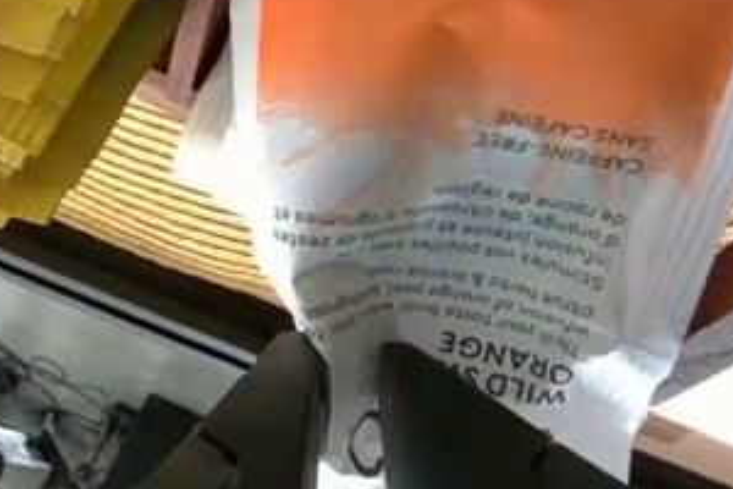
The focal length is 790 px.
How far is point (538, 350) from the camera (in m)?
0.10
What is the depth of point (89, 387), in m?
2.48
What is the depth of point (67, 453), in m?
2.64
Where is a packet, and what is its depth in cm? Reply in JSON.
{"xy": [506, 94], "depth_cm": 9.5}
